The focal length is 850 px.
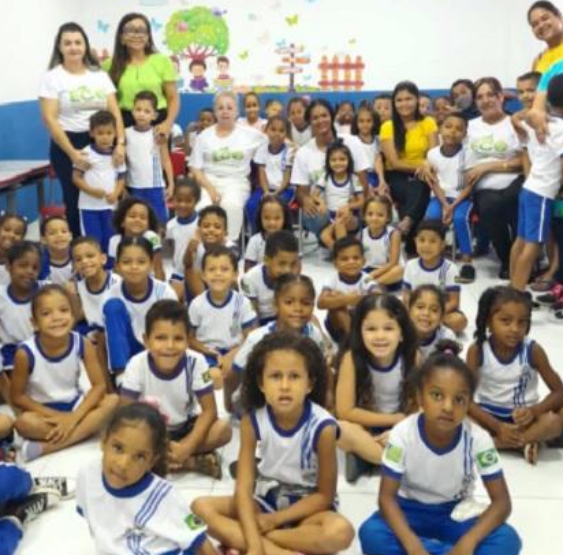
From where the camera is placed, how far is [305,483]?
2275 millimetres

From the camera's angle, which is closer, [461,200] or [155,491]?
[155,491]

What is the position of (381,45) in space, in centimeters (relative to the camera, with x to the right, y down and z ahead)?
(99, -227, 848)

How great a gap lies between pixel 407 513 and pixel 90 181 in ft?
10.3

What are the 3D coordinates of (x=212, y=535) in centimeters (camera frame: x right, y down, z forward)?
(-18, 68, 222)

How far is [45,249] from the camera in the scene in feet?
12.7

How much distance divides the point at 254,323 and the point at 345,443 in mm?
888

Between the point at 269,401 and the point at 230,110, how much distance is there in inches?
143

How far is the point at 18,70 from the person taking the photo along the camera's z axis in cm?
684

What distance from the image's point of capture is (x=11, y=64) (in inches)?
263

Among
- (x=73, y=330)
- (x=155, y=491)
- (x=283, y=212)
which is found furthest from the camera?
(x=283, y=212)

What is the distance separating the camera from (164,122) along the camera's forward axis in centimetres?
506

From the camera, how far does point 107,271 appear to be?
13.2ft

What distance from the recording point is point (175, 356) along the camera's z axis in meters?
2.68

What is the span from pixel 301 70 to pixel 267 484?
674 cm

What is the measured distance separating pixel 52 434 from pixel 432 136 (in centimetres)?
366

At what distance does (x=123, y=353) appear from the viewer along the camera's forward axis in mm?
3198

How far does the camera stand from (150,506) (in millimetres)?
1847

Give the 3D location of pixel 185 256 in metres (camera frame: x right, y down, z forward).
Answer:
(-0.47, -0.10, 4.16)

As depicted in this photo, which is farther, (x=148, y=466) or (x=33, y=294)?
(x=33, y=294)

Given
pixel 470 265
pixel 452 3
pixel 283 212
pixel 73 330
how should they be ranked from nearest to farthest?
1. pixel 73 330
2. pixel 283 212
3. pixel 470 265
4. pixel 452 3

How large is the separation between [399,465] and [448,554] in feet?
0.79
